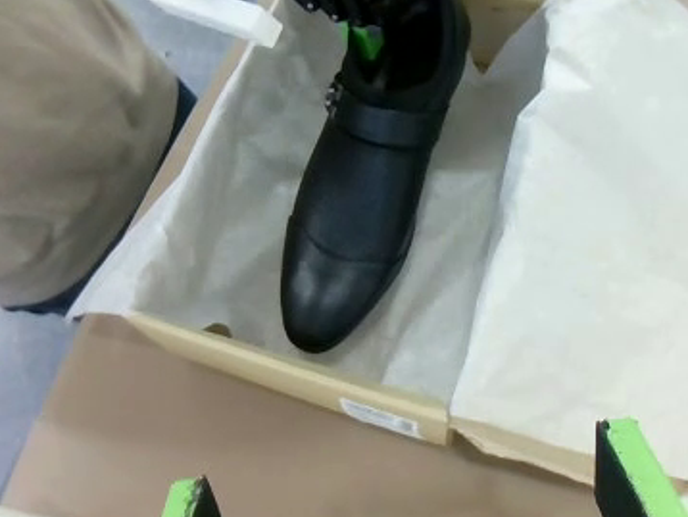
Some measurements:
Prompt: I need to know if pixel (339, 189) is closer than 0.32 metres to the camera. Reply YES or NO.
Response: NO.

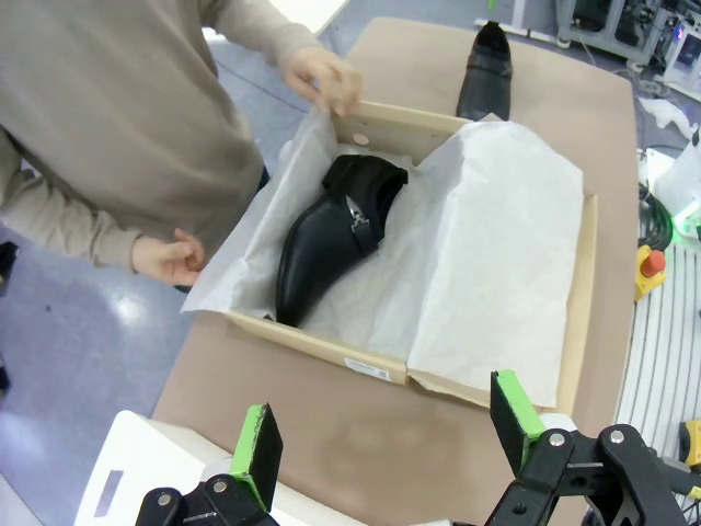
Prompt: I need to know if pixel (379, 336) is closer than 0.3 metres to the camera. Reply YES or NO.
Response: NO.

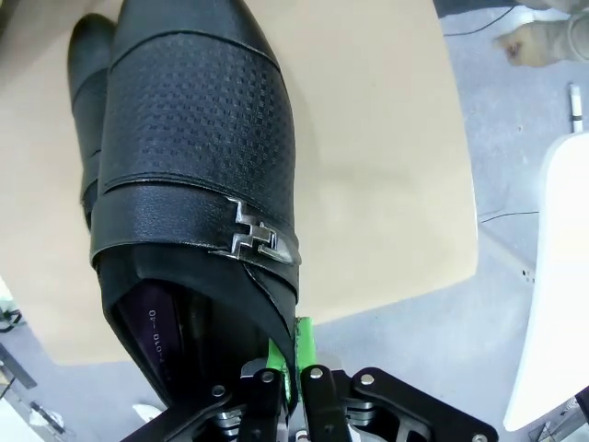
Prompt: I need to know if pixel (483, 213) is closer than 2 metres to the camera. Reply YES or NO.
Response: YES.

